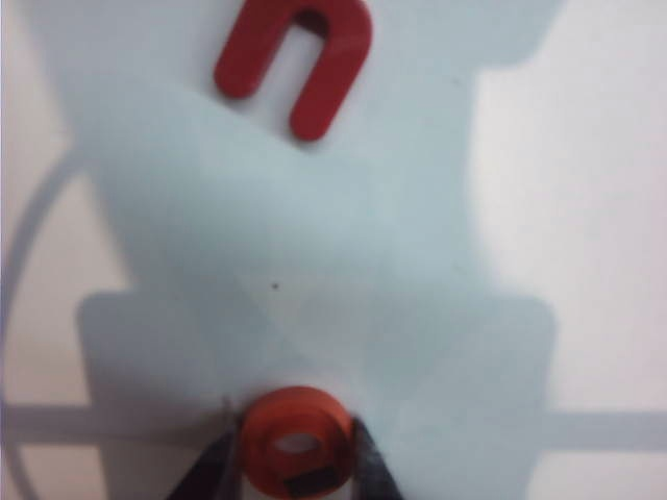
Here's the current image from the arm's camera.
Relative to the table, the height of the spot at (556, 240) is 0 mm.
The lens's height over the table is 80 mm.
